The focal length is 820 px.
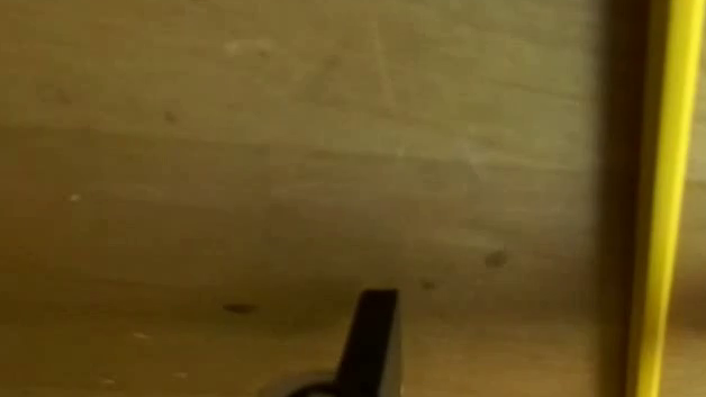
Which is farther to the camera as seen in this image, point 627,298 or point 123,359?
point 123,359

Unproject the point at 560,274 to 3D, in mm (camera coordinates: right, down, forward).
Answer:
(41, 15, 157)

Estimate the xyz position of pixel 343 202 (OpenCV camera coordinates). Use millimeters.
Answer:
(-1, 1, 148)

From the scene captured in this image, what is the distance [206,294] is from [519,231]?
65 millimetres

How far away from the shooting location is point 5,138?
14.3 cm

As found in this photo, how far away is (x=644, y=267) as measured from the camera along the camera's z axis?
0.480 ft

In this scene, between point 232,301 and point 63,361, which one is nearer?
point 232,301

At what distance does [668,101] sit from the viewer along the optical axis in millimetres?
118

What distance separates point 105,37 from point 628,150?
8.2 centimetres

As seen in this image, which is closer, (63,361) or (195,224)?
(195,224)

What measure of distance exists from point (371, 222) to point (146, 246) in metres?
0.04

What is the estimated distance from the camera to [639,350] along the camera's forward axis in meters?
0.17

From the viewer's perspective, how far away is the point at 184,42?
0.410 ft

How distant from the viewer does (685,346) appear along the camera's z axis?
0.17 m

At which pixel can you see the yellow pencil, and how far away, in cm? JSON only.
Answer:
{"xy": [673, 125], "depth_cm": 12.1}

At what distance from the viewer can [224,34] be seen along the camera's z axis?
123mm

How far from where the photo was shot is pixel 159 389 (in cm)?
20.0

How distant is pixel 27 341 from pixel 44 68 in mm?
80
